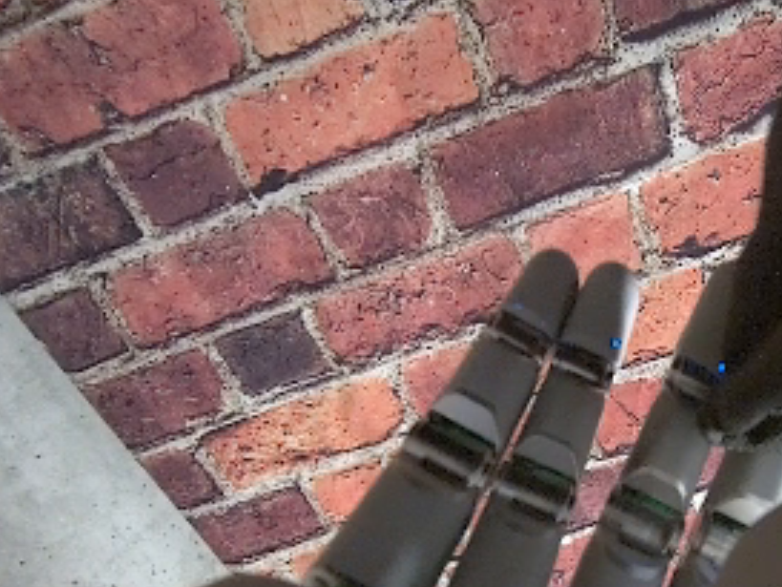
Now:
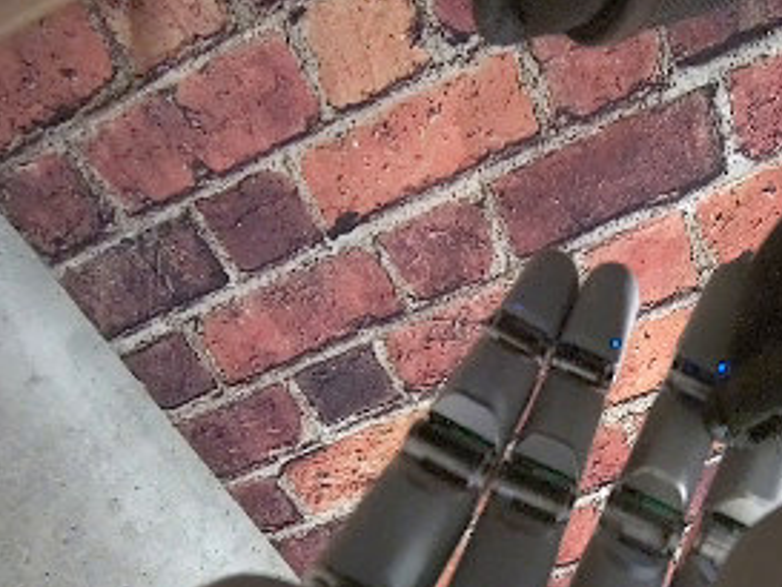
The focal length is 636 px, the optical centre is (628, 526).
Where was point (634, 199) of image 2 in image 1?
[577, 176]
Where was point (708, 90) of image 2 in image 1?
[654, 68]
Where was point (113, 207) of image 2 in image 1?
[7, 147]
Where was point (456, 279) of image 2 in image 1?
[391, 247]
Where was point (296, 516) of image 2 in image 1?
[215, 493]
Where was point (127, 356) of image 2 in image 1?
[24, 312]
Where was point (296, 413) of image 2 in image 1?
[216, 382]
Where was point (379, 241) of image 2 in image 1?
[309, 203]
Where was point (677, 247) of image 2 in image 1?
[620, 229]
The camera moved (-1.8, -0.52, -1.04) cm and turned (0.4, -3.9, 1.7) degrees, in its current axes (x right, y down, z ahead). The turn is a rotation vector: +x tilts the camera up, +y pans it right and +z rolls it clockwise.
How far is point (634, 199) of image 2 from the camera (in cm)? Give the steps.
Match in image 1: (577, 176)
Lens distortion: small, but non-square pixels can throw off triangulation
Depth by eye ≈ 51.2 cm
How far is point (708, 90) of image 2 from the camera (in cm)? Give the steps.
Match in image 1: (654, 68)
Lens distortion: small, but non-square pixels can throw off triangulation
Depth by eye ≈ 47.3 cm
